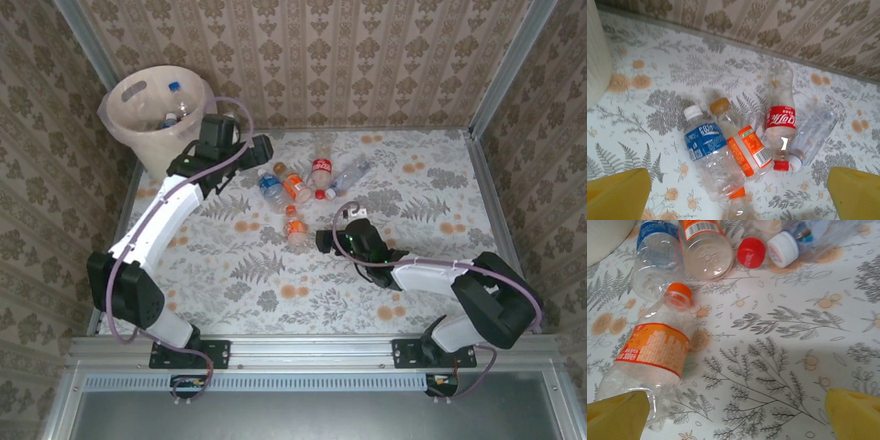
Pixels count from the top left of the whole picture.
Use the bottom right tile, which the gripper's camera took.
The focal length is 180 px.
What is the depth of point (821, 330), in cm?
16.4
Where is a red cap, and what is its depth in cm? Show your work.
Pixel: (750, 252)
Opposite edges: (738, 248), (764, 257)
Size in pixels = √((764 − 738)² + (257 − 248)²) = 28 px
Real size ≈ 2.9 cm
Distance = focal length × real size / size in pixels = 180 × 2.9 / 28 = 18.6 cm
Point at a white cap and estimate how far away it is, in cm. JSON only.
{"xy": [784, 248], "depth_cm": 17.4}
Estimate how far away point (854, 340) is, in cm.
15.0
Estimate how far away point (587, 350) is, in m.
0.263
